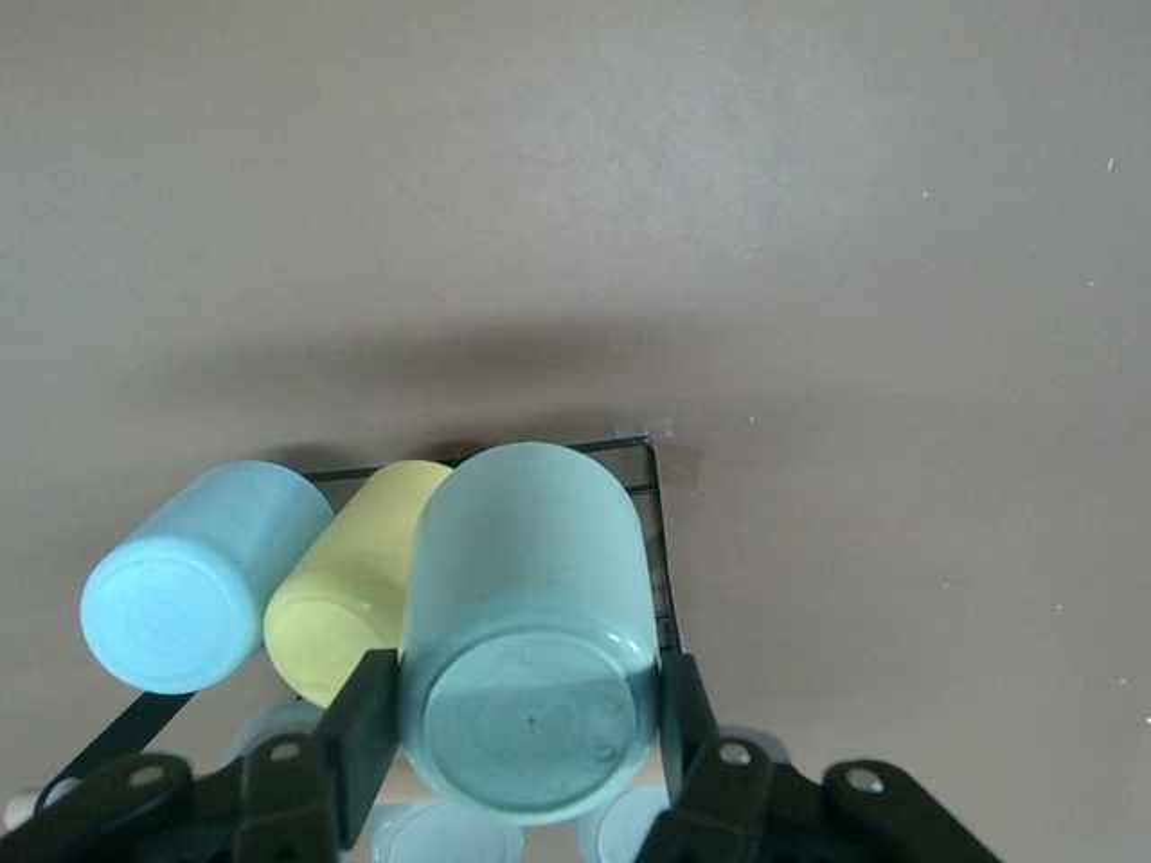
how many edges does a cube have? 12 edges
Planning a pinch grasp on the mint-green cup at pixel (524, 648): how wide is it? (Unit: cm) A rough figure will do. 6 centimeters
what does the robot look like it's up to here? gripping a cup at a rack
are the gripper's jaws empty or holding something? they're closed around a cup, so not empty.
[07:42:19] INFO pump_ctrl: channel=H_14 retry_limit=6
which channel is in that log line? H_14
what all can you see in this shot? there are blue, yellow and light green cups, some clear-looking ones lower down, a black wire rack, black gripper jaws and a plain greyish surface.
